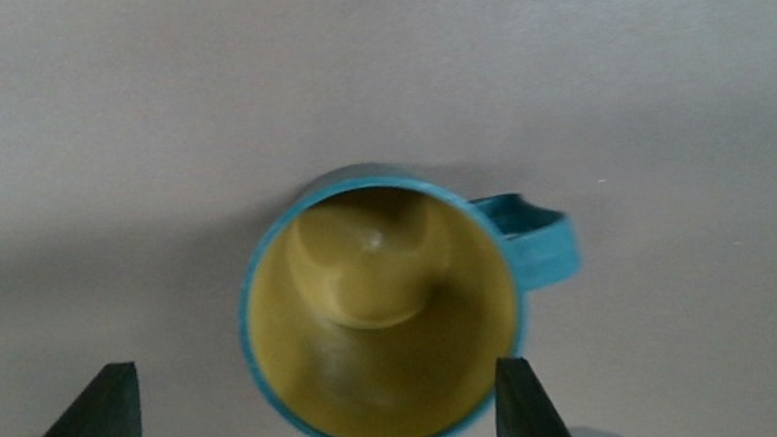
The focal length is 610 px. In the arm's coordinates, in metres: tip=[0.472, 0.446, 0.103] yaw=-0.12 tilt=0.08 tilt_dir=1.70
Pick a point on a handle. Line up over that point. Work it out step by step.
Handle: at (539, 240)
Going straight down, the gripper lands at: (334, 283)
Offset right in the picture: about 0.066 m
Offset up in the picture: about 0.030 m
Picture right, in the arm's axes = (cos(yaw), sin(yaw)) = (cos(-0.12), sin(-0.12)) = (0.993, -0.120)
Picture up, in the arm's axes = (-sin(yaw), cos(yaw)) = (0.120, 0.993)
Move = offset right * picture right + offset up * picture up = 0.066 * (0.993, -0.120) + 0.030 * (0.120, 0.993) = (0.069, 0.022) m
Target = tip + move = (0.472, 0.446) + (0.069, 0.022) = (0.541, 0.468) m
Length of the move = sqrt(0.069^2 + 0.022^2) = 0.072 m
Lined up already (within 0.02 m)? 0.072 >= 0.02, so no
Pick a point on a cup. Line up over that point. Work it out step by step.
Cup: at (387, 284)
Going straight down, the gripper lands at: (334, 283)
Offset right in the picture: about 0.022 m
Offset up in the picture: about 0.000 m
Picture right, in the arm's axes = (cos(yaw), sin(yaw)) = (cos(-0.12), sin(-0.12)) = (0.993, -0.120)
Picture up, in the arm's axes = (-sin(yaw), cos(yaw)) = (0.120, 0.993)
Move = offset right * picture right + offset up * picture up = 0.022 * (0.993, -0.120) + 0.000 * (0.120, 0.993) = (0.022, -0.003) m
Target = tip + move = (0.472, 0.446) + (0.022, -0.003) = (0.494, 0.443) m
Length of the move = sqrt(0.022^2 + (-0.003)^2) = 0.022 m
Lined up already (within 0.02 m)? 0.022 >= 0.02, so no
